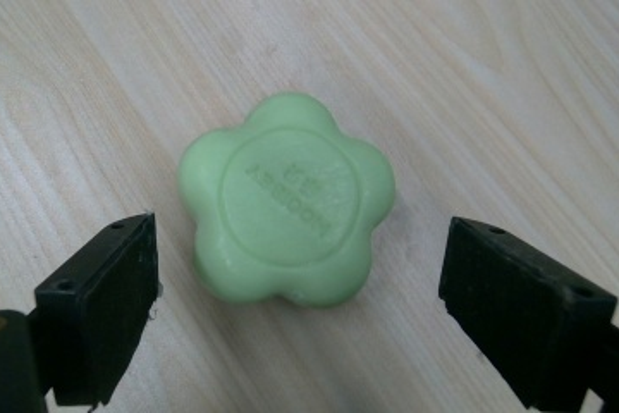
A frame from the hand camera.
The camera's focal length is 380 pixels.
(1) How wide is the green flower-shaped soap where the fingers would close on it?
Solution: Maybe 6.1cm.
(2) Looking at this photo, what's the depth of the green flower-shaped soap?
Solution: The green flower-shaped soap sits about 10.4cm away.
